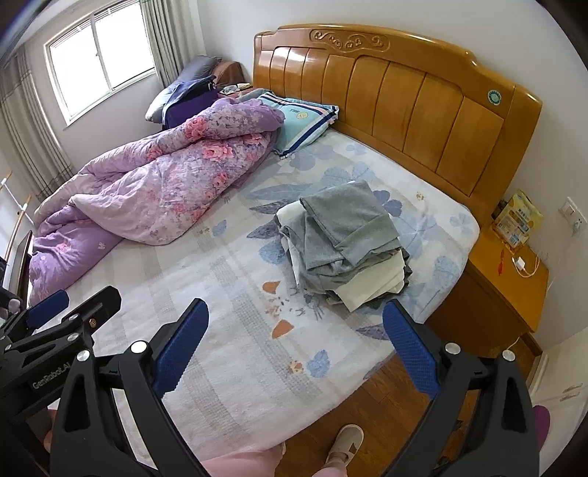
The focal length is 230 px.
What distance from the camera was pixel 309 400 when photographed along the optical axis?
41.8 centimetres

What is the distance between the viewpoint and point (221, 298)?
0.593 m

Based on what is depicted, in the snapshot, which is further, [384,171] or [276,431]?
[384,171]

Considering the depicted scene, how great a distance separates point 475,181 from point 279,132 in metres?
0.860

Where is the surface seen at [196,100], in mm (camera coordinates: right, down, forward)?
(-776, -1146, 1470)

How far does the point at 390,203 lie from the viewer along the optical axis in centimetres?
74.5

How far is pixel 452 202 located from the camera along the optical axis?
69.4 centimetres

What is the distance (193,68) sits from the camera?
1694mm

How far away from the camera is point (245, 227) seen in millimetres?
739

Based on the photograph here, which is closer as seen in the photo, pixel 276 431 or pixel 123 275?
pixel 276 431

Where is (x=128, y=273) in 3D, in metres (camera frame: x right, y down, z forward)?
(-0.594, 0.115, 0.667)

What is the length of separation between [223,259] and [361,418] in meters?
0.815

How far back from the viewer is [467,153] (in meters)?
0.585

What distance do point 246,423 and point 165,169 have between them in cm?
85.7

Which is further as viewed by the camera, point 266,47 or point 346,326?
point 266,47

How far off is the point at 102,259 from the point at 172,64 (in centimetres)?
242.5

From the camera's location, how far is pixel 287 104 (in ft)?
3.570
